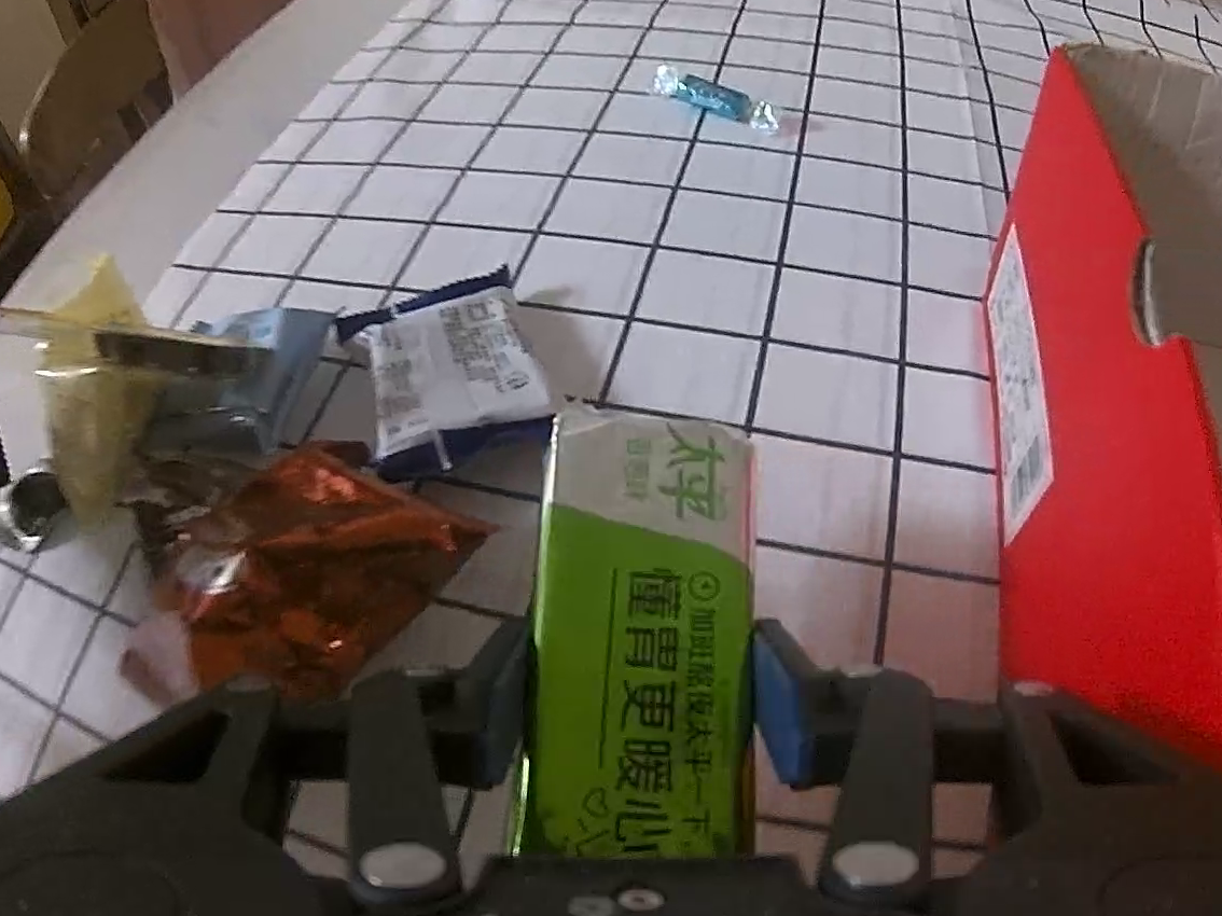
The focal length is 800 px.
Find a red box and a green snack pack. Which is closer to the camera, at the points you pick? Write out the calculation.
Red box: at (1202, 247), depth ≈ 22.5 cm
Green snack pack: at (639, 699), depth ≈ 12.0 cm
Comparison: 12.0 < 22.5
Answer: green snack pack
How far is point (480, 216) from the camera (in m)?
0.314
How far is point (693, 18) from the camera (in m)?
0.413
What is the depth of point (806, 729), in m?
0.094
